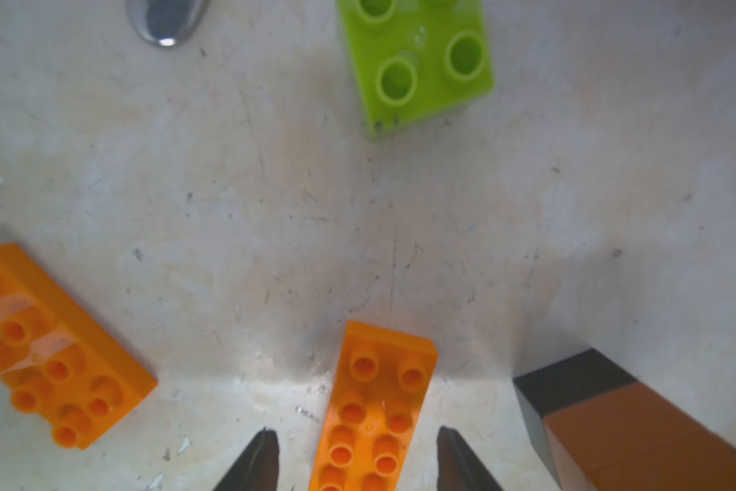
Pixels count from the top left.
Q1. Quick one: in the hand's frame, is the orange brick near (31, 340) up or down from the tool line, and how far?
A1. The gripper's vertical error to the orange brick near (31, 340), expressed in its own frame, is 23 millimetres up.

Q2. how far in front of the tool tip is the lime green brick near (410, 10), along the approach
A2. In the gripper's forward direction, the gap from the tips to the lime green brick near (410, 10) measures 27 millimetres.

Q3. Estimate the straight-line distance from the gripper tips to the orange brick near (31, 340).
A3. The separation between the fingertips and the orange brick near (31, 340) measures 107 millimetres.

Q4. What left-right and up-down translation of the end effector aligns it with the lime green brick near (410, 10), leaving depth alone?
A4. Relative to where the gripper currently aims, the lime green brick near (410, 10) lies 11 millimetres to the right and 104 millimetres up.

